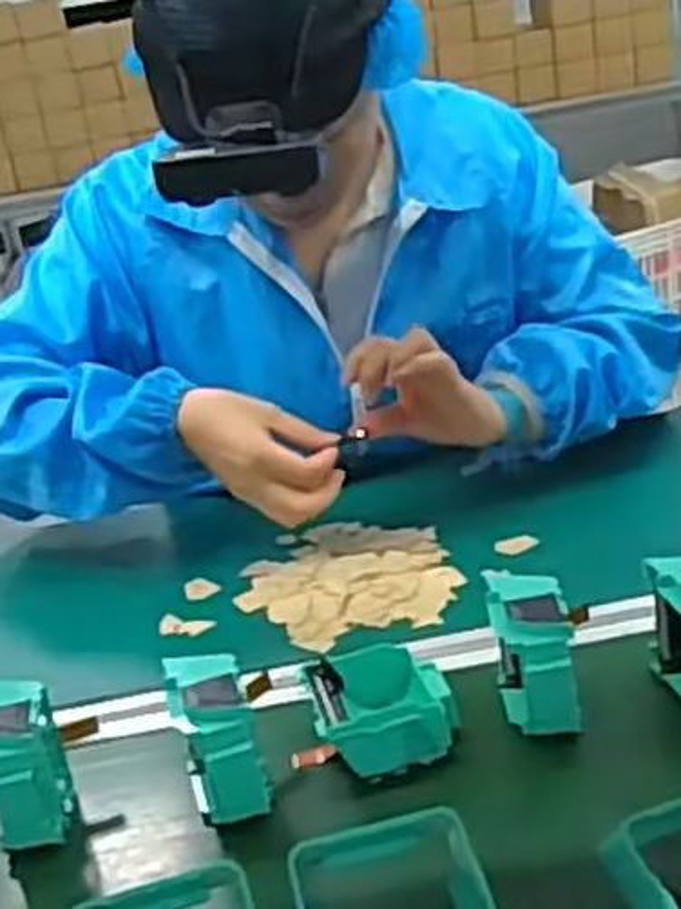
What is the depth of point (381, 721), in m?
0.67
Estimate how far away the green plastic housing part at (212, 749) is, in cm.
65.4
